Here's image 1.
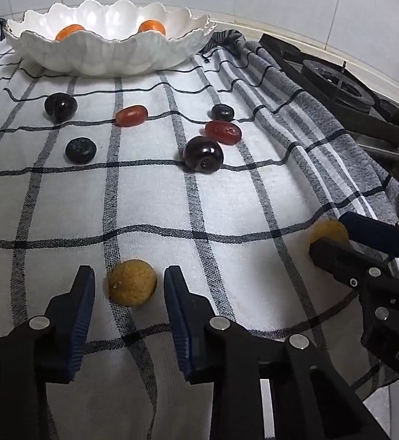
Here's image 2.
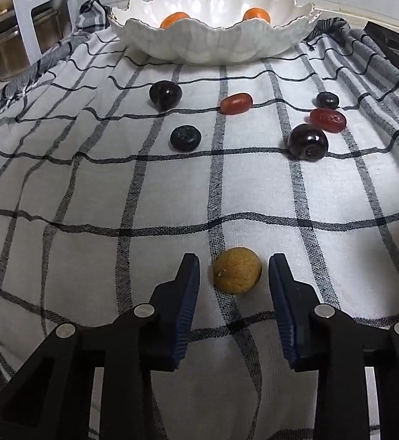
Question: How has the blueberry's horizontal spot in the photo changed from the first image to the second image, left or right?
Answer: Right

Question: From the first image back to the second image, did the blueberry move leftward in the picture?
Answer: No

